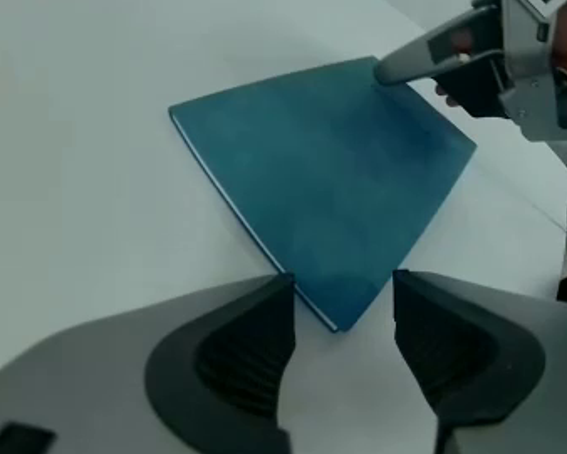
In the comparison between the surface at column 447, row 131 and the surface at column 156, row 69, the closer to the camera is the surface at column 156, row 69.
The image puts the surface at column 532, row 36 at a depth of 2.8 inches.
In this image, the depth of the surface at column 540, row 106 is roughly 4.0 inches.
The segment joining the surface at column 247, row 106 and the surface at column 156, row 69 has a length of 2.9 inches.
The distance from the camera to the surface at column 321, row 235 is 5.7 inches.
